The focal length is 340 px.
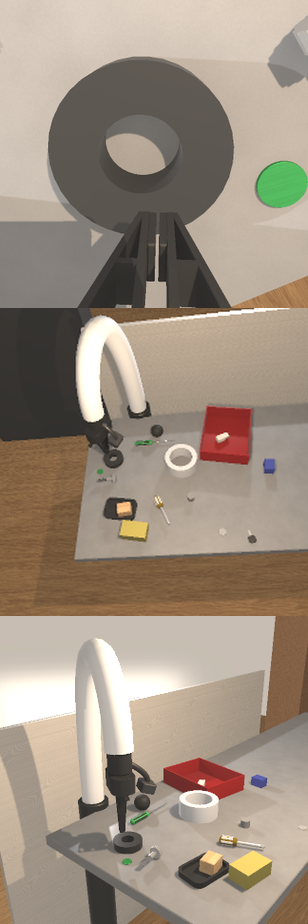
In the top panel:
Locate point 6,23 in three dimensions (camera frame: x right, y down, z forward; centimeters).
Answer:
(-5.7, -5.1, 13.1)

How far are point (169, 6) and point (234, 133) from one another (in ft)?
0.189

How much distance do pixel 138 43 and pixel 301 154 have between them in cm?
8.4

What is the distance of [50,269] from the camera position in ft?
0.558

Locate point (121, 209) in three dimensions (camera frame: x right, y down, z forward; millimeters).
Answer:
(-13, 23, 137)

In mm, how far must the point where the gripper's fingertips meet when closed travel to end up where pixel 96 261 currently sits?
74

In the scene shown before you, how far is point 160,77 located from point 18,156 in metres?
0.075

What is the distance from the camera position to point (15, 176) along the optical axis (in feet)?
0.502

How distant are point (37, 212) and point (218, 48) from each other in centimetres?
10.9

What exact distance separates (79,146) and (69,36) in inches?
1.73

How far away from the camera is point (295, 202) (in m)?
0.155

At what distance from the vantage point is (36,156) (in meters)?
0.150

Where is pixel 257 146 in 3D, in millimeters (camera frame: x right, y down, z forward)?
(45, -3, 148)

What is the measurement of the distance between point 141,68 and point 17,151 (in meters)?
0.070

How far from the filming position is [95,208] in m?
0.137

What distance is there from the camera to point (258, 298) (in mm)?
1237

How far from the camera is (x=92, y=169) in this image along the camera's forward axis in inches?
5.17

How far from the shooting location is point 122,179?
0.142m

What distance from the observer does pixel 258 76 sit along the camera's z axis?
0.452ft
